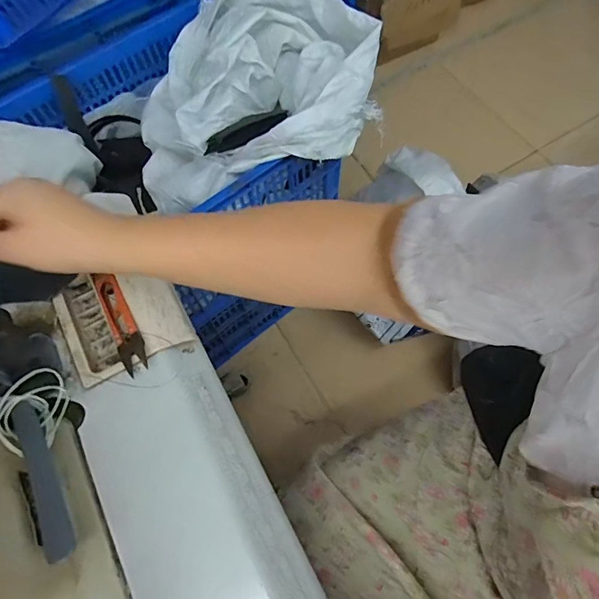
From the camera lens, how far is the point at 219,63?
64.7 cm

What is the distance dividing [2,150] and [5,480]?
431 millimetres

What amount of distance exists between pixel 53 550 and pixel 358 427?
0.845 metres

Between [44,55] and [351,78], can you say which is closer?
[351,78]

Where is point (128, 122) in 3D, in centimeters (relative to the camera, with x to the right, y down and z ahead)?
(-31.3, -32.5, 79.2)

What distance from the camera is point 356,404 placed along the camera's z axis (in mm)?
1060

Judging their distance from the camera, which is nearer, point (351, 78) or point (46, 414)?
point (46, 414)

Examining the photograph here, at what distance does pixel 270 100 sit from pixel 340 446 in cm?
57.5

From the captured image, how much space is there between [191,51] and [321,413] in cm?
81.9

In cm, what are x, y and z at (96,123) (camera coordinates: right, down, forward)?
(-36.9, -32.0, 78.5)

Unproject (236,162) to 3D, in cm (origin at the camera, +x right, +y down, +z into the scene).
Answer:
(-9.3, -20.3, 64.1)

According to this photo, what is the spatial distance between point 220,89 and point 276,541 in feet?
2.107

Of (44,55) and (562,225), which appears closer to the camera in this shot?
(562,225)

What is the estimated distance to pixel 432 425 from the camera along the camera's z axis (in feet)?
1.664

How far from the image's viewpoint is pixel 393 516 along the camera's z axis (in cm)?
46.9

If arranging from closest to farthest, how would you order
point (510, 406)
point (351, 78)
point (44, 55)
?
point (510, 406) → point (351, 78) → point (44, 55)

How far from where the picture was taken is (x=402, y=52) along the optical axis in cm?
144.3

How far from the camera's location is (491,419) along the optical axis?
48.8cm

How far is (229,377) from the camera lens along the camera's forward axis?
1.044 m

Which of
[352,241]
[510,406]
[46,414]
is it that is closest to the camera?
[352,241]

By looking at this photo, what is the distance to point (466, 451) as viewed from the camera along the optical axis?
1.559 ft

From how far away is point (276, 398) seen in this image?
1.070 m

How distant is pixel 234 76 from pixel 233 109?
5.2 cm
